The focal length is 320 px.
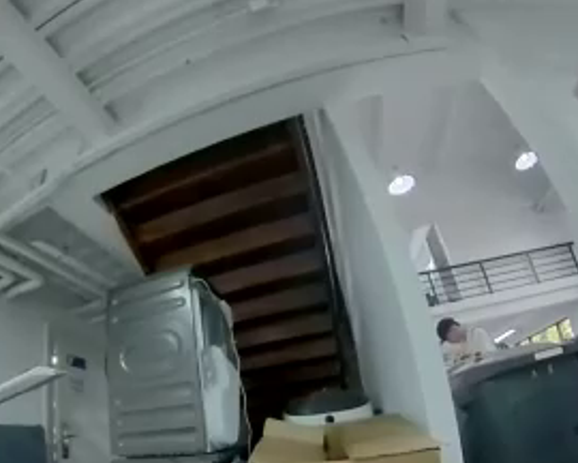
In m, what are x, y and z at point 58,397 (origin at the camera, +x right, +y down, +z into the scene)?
(-1.962, 1.332, 2.047)

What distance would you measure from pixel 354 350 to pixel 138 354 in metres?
1.964

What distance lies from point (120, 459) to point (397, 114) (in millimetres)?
4393

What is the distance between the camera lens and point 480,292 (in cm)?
686.0

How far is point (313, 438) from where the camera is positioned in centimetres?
116.1

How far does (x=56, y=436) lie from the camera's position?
6.018ft

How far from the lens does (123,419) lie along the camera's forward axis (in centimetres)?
107.9

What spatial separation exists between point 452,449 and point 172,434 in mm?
1034

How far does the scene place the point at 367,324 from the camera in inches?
78.96

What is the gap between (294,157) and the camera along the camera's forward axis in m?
2.038

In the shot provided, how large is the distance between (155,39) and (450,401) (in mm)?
1922

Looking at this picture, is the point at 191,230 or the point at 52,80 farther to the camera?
the point at 191,230

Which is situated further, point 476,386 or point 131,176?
point 131,176

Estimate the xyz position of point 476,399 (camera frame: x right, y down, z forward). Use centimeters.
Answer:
(73.0, 56.3, 105.9)

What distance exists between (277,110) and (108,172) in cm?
94.4

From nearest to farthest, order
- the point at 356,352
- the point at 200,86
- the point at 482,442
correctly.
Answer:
the point at 482,442, the point at 200,86, the point at 356,352

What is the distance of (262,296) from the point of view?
2.458 m

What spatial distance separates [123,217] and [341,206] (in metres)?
1.385

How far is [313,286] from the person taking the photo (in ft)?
8.076

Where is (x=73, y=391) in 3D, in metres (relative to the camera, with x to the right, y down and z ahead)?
(-1.936, 1.359, 2.239)

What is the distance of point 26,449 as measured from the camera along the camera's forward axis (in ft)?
4.624

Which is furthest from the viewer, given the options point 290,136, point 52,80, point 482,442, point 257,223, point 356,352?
point 356,352

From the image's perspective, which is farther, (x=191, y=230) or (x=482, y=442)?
(x=191, y=230)
